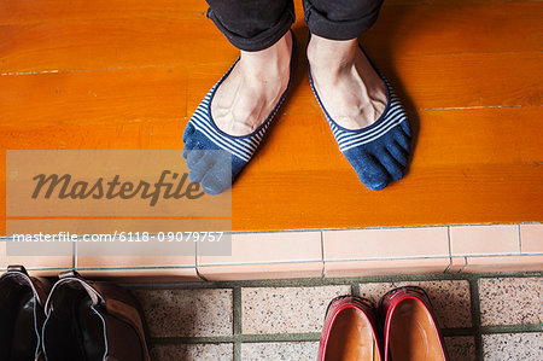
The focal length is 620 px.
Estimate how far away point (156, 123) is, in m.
0.772
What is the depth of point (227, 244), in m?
0.742
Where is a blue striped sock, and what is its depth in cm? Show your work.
Pixel: (221, 146)
Opposite edges: (196, 181), (293, 34)
Span in pixels = sqrt((293 - 196)^2 + (181 - 34)^2) = 176 px
True span ≈ 21.0 cm
Depth = focal length * true span / span in pixels = 620 * 21.0 / 176 = 74.0 cm
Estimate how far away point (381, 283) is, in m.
0.765
